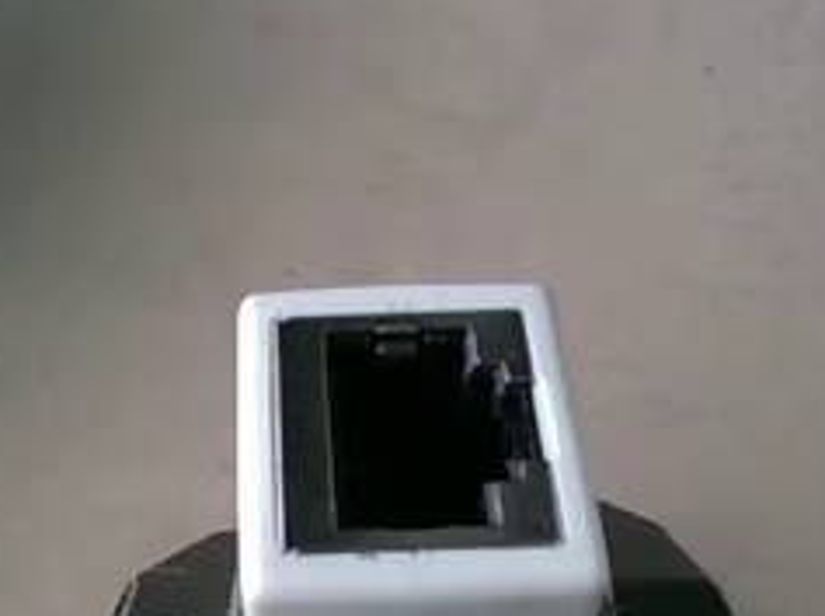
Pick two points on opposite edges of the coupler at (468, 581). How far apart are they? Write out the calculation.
Actual span ≈ 1.9 cm
Endpoints: (241, 581), (607, 581)
Apparent span = 607 − 241 = 366 px
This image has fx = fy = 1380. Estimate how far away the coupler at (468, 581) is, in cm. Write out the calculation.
Distance from the camera = focal length × actual span ÷ apparent span = 1380 × 1.9 ÷ 366 = 7.2 cm
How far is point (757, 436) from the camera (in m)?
0.113
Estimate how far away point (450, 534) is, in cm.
7.2
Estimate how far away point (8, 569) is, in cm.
10.5
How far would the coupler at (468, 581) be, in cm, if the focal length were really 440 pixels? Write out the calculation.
Distance from the camera = focal length × actual span ÷ apparent span = 440 × 1.9 ÷ 366 = 2.3 cm
